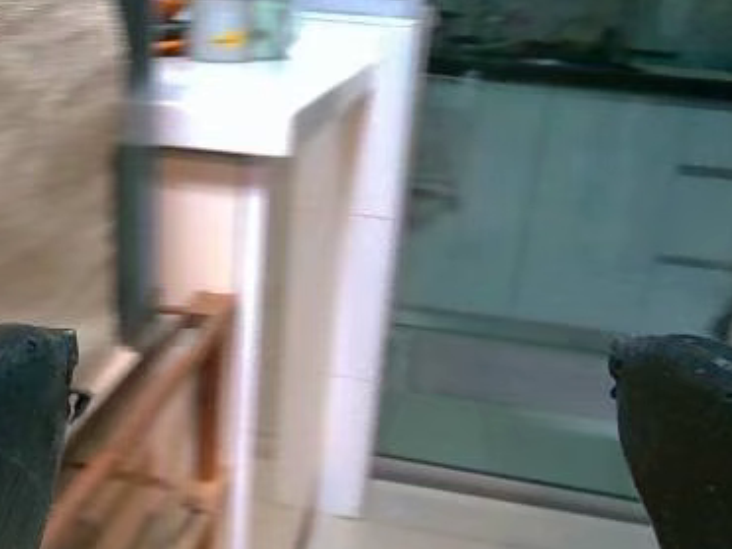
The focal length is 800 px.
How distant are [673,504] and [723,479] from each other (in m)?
0.011

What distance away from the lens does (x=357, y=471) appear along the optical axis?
1.248 meters

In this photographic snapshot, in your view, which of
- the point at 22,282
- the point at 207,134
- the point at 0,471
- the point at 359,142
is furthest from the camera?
the point at 359,142

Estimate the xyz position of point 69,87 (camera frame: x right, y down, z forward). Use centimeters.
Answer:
(-14.4, -9.1, 37.1)

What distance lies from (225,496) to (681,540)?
699mm

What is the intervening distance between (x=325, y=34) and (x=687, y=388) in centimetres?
103.5

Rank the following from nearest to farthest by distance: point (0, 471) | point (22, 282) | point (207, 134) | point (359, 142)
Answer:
point (0, 471) < point (22, 282) < point (207, 134) < point (359, 142)

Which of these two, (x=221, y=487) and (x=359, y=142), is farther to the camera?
(x=359, y=142)

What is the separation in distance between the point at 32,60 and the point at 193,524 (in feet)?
1.613

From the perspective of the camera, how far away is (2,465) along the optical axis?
0.239ft

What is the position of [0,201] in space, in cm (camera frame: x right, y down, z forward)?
(-15.5, -3.1, 32.1)

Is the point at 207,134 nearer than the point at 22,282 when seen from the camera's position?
No

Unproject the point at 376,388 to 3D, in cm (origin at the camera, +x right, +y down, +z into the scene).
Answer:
(1.4, 17.4, 121.0)

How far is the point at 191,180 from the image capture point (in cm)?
64.8

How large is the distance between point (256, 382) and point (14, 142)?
43.2 centimetres

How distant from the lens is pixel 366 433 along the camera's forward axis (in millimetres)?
1229

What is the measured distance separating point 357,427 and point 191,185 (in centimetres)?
66.4

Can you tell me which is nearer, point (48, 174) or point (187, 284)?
point (48, 174)

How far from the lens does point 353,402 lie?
47.59 inches

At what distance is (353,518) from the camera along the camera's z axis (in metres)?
1.277

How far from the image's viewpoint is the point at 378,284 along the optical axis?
114.5cm

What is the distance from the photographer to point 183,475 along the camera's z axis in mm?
702

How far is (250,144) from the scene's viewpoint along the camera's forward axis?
0.623 meters
